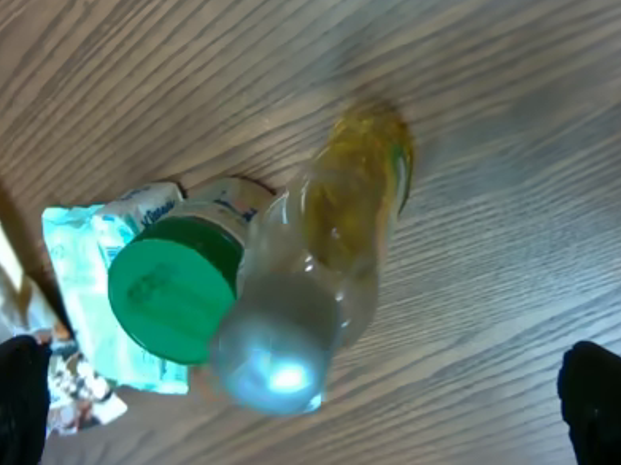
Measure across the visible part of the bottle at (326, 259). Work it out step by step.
True size: about 4.1 cm
Edges: (249, 234), (377, 276)
Size in pixels = sqrt((377 - 249)^2 + (276 - 234)^2) = 135 px
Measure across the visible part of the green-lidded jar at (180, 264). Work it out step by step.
True size: about 9.1 cm
Edges: (143, 346), (219, 180)
Size in pixels = sqrt((219 - 143)^2 + (346 - 180)^2) = 183 px
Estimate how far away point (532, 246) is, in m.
0.266
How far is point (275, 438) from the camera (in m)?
0.356
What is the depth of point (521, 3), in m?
0.231
